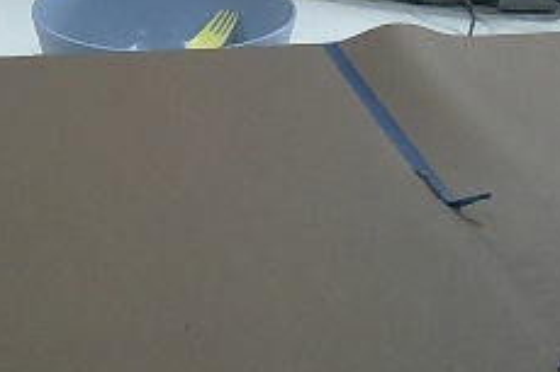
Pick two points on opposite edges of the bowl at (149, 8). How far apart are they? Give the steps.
Physical size ≈ 19.7 cm
Opposite edges: (32, 13), (293, 4)
Size in the image = √((293 - 32)² + (13 - 4)²) = 261 px
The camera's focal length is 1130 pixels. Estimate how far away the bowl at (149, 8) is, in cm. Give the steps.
Distance = focal length · physical size / size in the image = 1130 · 19.7 / 261 = 85.3 cm
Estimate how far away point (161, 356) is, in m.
0.447
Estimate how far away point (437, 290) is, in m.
0.491
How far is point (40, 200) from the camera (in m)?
0.560
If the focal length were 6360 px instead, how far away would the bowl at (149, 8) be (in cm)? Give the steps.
Distance = focal length · physical size / size in the image = 6360 · 19.7 / 261 = 480.0 cm
